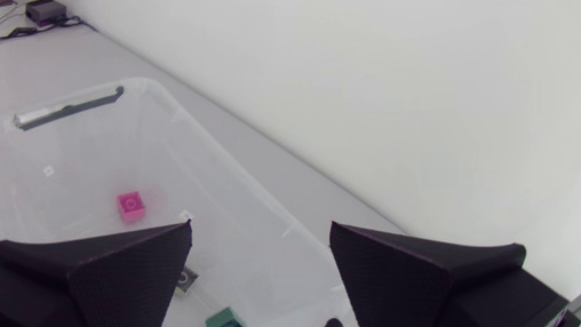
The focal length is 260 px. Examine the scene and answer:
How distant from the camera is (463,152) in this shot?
0.415 meters

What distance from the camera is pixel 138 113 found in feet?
0.780

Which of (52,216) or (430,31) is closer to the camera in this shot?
(52,216)

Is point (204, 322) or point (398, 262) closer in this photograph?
point (398, 262)

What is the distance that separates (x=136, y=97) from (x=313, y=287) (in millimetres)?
244

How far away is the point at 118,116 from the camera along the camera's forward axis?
8.84 inches

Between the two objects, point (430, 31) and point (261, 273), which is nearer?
point (261, 273)

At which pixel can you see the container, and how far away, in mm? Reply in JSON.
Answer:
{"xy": [80, 105], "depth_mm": 182}

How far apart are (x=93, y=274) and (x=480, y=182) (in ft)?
1.898

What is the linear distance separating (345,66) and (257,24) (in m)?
0.183

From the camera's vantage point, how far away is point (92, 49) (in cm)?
50.3

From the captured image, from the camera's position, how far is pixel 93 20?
564 millimetres

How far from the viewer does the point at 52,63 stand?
39.9 cm

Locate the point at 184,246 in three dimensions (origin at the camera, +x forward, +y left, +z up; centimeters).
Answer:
(9.3, 4.1, -3.3)

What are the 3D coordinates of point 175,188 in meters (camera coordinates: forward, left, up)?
(0.239, 0.113, -0.025)

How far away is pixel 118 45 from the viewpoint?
0.567m

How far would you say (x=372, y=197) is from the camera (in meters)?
0.541

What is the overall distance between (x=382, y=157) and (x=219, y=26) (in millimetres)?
420
